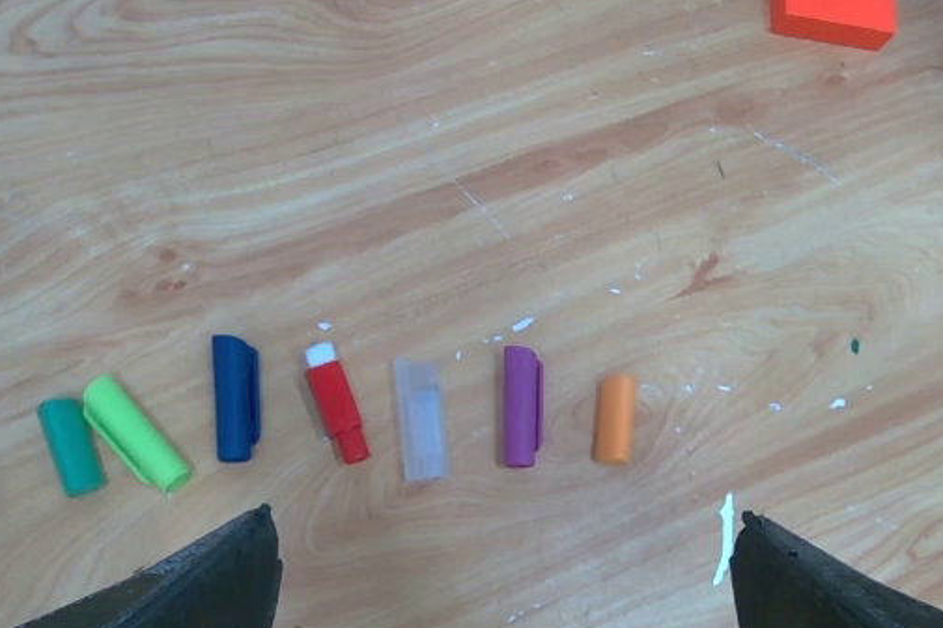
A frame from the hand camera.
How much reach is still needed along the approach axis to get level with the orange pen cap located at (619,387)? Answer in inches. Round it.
4

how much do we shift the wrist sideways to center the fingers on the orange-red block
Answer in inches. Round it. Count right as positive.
5

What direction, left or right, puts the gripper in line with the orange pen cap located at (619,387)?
right

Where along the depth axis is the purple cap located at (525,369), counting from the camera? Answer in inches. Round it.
11

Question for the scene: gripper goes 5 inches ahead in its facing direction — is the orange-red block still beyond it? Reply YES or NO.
YES.

